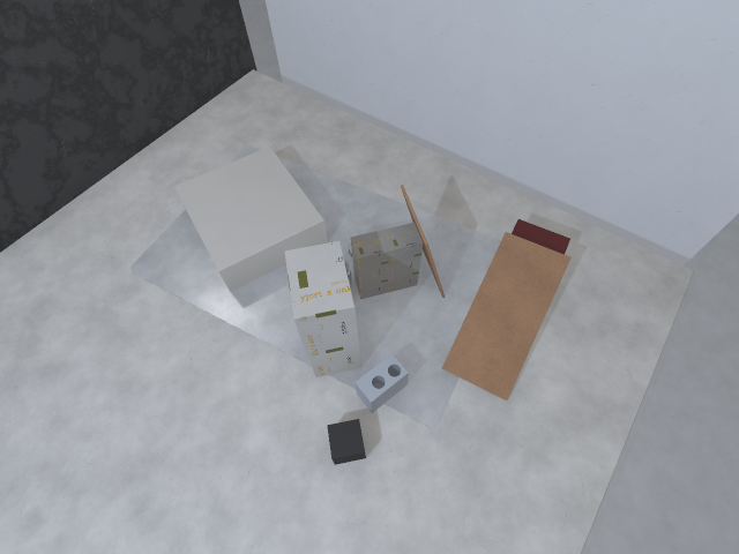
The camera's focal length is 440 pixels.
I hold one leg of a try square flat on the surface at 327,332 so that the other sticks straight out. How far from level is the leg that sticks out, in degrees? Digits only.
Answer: 0
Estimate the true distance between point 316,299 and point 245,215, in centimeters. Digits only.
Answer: 34.0
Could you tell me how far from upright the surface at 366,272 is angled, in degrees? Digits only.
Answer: 0
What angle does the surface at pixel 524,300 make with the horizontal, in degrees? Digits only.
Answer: 22
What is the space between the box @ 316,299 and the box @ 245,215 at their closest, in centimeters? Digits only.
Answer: 12.9
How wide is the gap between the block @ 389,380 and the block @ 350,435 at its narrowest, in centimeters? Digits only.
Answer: 2.6
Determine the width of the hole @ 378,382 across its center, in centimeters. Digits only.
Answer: 2.0
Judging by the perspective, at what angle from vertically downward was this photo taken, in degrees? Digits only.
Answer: 32
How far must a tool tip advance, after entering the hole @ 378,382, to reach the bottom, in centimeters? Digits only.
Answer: 3.4
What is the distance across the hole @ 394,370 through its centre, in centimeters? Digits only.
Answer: 2.0
